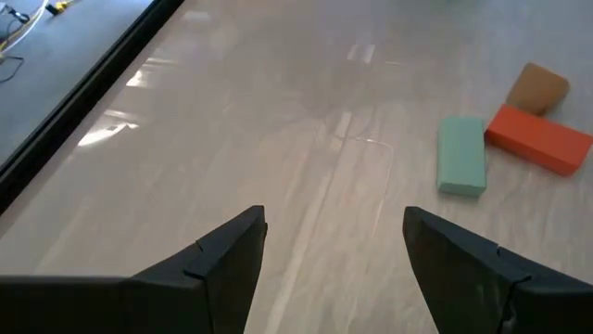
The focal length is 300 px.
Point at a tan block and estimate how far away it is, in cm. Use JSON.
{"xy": [536, 88], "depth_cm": 21.7}
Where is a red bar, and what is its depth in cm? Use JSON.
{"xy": [539, 139], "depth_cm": 21.0}
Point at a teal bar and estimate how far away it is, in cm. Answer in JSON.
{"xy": [462, 155], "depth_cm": 21.5}
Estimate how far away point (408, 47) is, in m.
0.300
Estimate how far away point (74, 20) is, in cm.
229.5
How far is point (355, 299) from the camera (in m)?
0.196
